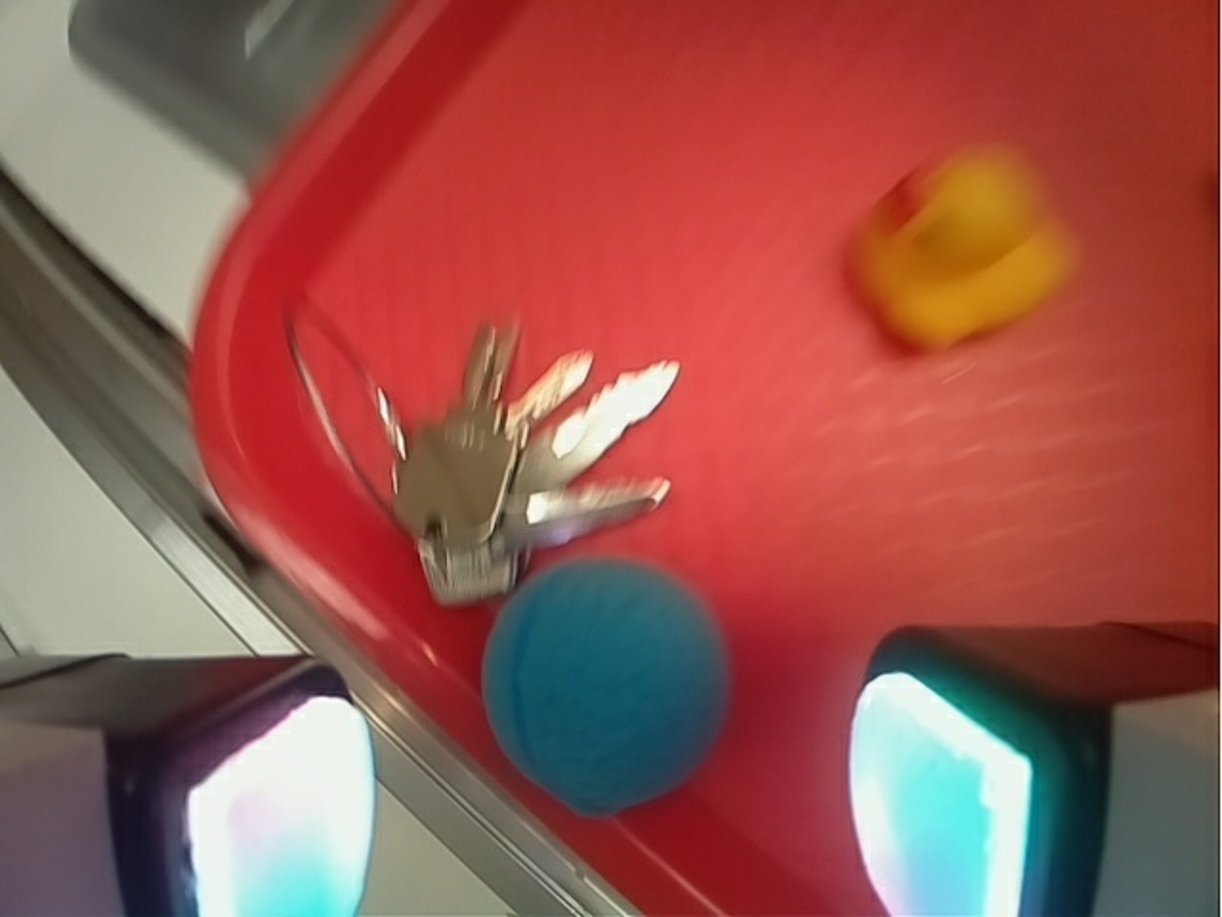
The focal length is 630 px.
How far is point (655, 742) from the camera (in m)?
0.094
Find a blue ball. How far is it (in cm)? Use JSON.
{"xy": [606, 684], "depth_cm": 9.4}
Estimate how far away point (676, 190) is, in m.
0.135
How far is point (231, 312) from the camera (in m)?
0.135
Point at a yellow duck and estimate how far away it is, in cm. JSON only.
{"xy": [959, 247], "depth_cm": 10.3}
